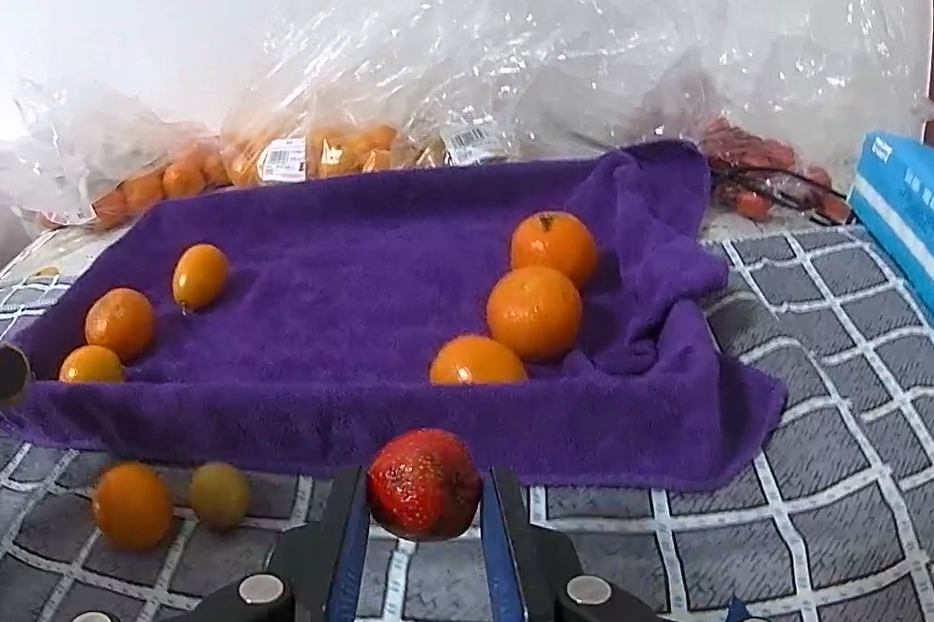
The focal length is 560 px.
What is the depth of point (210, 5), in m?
0.460
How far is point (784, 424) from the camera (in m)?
0.182
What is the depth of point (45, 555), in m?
0.179
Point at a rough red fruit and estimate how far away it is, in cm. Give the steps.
Location: (423, 485)
Opposite edges: (424, 428), (424, 541)
Span in pixels = 541 − 428 = 113 px
True span ≈ 2.4 cm
Depth = focal length × true span / span in pixels = 560 × 2.4 / 113 = 11.9 cm
